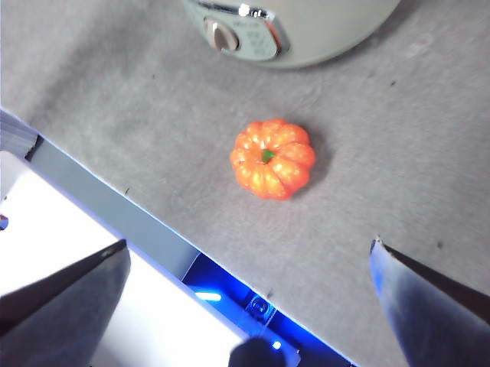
the orange pumpkin at (272, 154) L/R:
right
fingertips to the orange pumpkin at (272, 154) along approach axis:
8 inches
